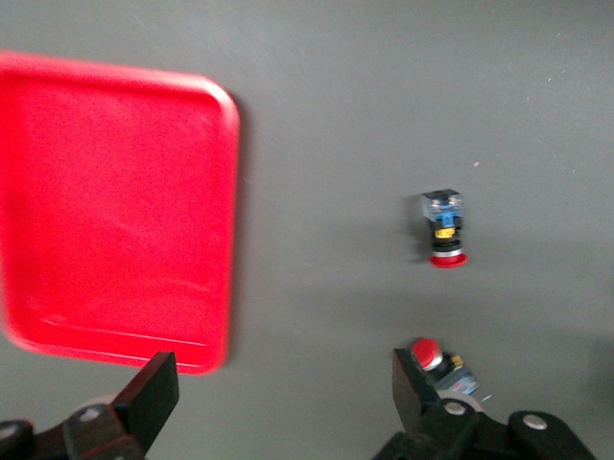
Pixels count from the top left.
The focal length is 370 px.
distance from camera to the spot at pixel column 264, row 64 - 377 millimetres
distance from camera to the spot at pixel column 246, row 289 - 444 millimetres
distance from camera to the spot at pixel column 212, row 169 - 403 millimetres
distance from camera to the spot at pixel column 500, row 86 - 371 millimetres
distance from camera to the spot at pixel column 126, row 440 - 88 millimetres
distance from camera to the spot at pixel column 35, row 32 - 381 millimetres
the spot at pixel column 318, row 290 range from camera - 439 millimetres
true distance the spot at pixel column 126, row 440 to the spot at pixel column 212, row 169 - 342 millimetres
